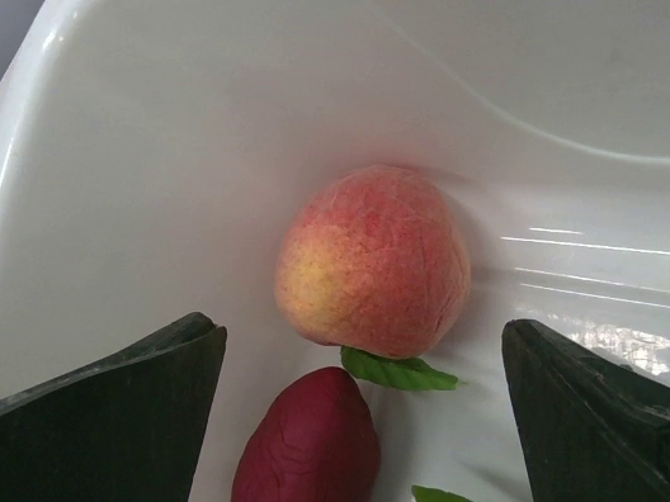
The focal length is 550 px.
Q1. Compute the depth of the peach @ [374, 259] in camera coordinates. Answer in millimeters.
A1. 172 millimeters

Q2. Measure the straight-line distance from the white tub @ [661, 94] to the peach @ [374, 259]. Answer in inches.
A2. 3.5 inches

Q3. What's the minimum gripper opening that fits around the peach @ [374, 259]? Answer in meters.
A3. 0.067 meters

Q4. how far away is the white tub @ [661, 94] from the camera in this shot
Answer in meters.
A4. 0.130 meters

